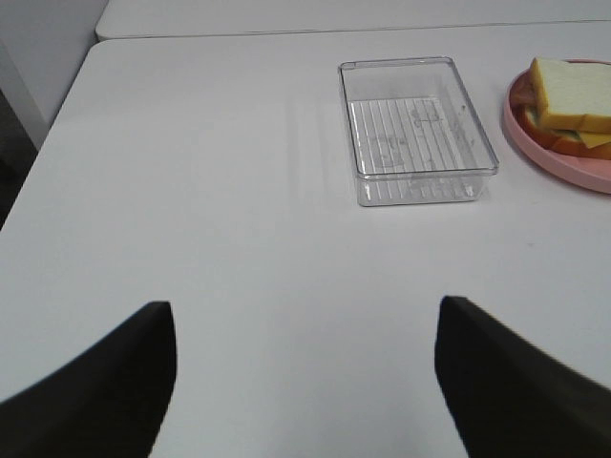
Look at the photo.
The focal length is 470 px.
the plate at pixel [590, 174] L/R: right
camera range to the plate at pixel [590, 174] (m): 0.46
